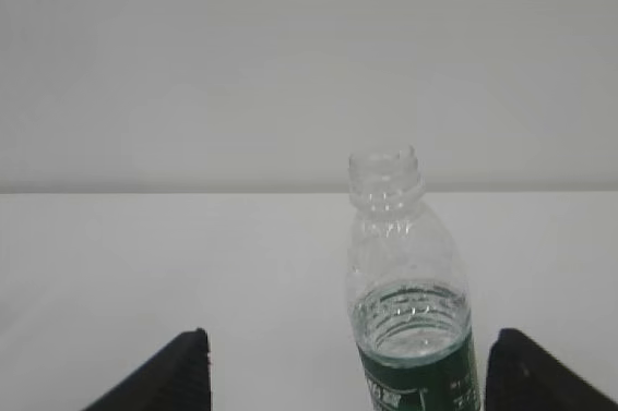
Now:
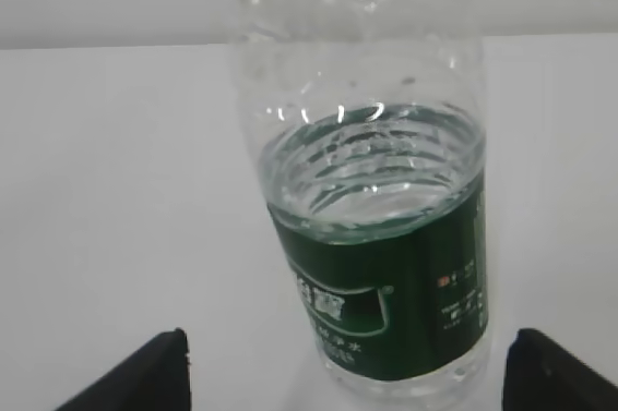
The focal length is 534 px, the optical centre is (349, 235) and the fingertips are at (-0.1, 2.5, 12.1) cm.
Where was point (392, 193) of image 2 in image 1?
[423, 335]
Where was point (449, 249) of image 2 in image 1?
[456, 368]
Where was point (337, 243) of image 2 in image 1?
[397, 367]
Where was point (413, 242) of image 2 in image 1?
[437, 365]
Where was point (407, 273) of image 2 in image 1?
[434, 381]
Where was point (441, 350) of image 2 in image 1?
out of view
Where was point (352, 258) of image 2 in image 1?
[405, 375]
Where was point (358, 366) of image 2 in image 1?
out of view
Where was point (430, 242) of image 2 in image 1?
[446, 365]
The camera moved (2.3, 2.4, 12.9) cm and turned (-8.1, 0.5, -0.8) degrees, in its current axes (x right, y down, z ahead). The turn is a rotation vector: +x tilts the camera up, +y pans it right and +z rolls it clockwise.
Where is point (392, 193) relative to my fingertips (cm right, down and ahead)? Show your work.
Same point in image 1: (423, 335)
Lens distortion: small
With the camera's turn undone = (423, 335) rotated by (8.1, -0.5, 0.8) degrees = (416, 259)
Disparity in y = 259 - 193 = 66 px
Pixels from centre = 259 - 235 = 24 px
Depth = (focal length * move down - pixels from centre * move ahead) / disparity = (534 * 2.4 - 24 * 12.9) / 66 = (1281.6 - 309.6) / 66 = 972 / 66 = 14.7 cm
Right of the camera = (x - centre x) * depth / focal length = (392 - 349) * 14.7 / 534 = 1.2 cm
Down from the camera = (y - centre y) * depth / focal length = (193 - 235) * 14.7 / 534 = -1.2 cm
Offset = (right, down, depth) - fingertips = (1.2, -1.2, 14.7) - (-0.1, 2.5, 12.1) = (1.3, -3.7, 2.6) cm
Would the fingertips close on that exact spot? no
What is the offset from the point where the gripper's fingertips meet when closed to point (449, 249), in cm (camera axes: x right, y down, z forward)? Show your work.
Same point in image 1: (456, 368)
Lens distortion: small
With the camera's turn undone = (456, 368) rotated by (8.1, -0.5, 0.8) degrees = (447, 291)
Disparity in y = 291 - 249 = 42 px
Pixels from centre = 291 - 235 = 56 px
Depth = (focal length * move down - pixels from centre * move ahead) / disparity = (534 * 2.4 - 56 * 12.9) / 42 = (1281.6 - 722.4) / 42 = 559.2 / 42 = 13.3 cm
Right of the camera = (x - centre x) * depth / focal length = (449 - 349) * 13.3 / 534 = 2.5 cm
Down from the camera = (y - centre y) * depth / focal length = (249 - 235) * 13.3 / 534 = 0.3 cm
Offset = (right, down, depth) - fingertips = (2.5, 0.3, 13.3) - (-0.1, 2.5, 12.1) = (2.6, -2.2, 1.2) cm
Would the fingertips close on that exact spot? no
